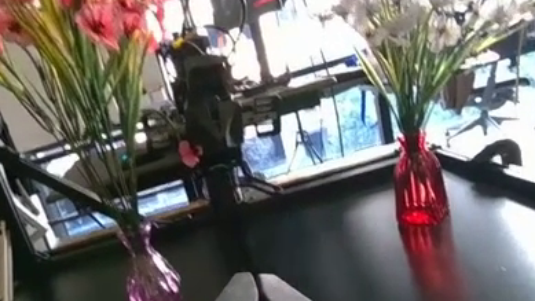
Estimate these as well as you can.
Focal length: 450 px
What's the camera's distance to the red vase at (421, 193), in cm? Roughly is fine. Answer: Roughly 55 centimeters.
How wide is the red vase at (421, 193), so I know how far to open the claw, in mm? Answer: Around 56 millimeters, I'd say.
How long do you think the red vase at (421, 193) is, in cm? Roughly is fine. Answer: About 11 centimeters, I think.
